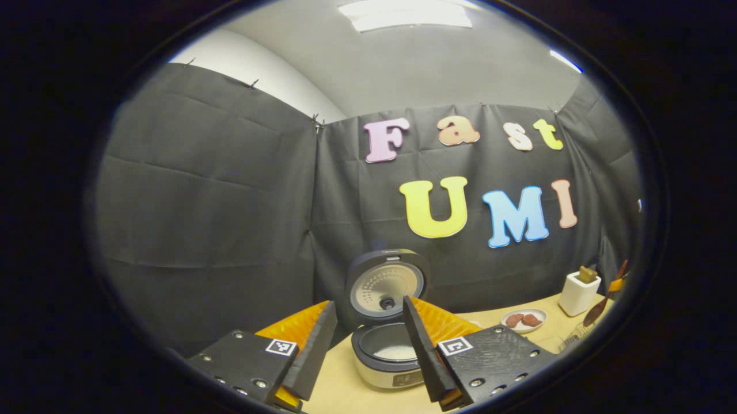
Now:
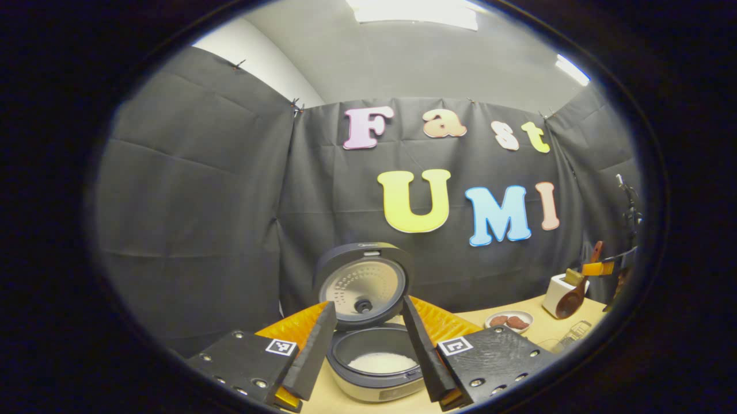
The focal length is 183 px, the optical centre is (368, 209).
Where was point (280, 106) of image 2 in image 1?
[302, 123]
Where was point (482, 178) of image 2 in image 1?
[497, 182]
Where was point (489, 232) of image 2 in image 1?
[507, 234]
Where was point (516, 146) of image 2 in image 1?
[529, 146]
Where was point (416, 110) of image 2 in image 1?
[430, 119]
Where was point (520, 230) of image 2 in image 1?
[538, 230]
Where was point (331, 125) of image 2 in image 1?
[352, 139]
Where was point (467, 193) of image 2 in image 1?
[484, 197]
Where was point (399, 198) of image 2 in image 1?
[421, 206]
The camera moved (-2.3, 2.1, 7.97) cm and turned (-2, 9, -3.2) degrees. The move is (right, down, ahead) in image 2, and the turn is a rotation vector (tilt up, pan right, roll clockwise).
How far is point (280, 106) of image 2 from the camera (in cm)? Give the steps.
Match in image 1: (302, 123)
Lens distortion: too large to triangulate
Depth ≈ 97.4 cm
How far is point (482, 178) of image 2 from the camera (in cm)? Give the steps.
Match in image 1: (497, 182)
Lens distortion: too large to triangulate
Depth ≈ 81.0 cm
